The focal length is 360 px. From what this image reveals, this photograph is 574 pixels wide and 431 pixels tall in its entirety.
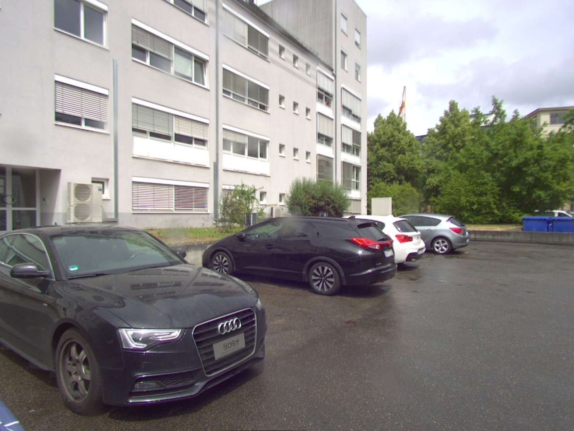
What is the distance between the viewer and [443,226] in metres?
13.7

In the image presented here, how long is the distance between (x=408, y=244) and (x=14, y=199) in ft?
42.0

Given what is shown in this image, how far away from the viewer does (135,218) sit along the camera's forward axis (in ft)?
46.0

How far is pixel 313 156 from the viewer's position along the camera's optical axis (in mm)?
26574

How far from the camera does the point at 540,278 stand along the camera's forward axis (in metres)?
8.41

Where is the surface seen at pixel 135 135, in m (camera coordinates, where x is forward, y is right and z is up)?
(14.16, -6.15, 3.16)

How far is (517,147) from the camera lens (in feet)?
81.4

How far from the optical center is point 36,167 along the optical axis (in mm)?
11054

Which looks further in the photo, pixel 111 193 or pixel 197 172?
pixel 197 172

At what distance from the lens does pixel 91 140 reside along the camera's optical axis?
41.0 ft

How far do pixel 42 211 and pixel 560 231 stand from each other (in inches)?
954

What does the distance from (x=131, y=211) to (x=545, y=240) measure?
1762 cm

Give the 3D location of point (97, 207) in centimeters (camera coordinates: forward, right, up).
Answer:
(1209, -661, 26)

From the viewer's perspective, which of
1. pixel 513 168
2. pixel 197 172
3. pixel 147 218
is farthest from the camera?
pixel 513 168

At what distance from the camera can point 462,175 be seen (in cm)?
2723

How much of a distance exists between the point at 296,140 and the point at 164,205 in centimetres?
1187

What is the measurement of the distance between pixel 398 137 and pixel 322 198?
90.8 ft

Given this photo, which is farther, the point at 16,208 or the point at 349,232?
the point at 16,208

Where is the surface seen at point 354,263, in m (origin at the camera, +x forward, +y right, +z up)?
(6.43, 1.19, -0.83)

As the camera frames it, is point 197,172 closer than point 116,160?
No

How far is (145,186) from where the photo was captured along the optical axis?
14465 millimetres

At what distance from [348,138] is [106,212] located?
23.4 metres

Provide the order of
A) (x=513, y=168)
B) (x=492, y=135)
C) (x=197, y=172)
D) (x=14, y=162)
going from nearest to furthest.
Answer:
(x=14, y=162) → (x=197, y=172) → (x=513, y=168) → (x=492, y=135)
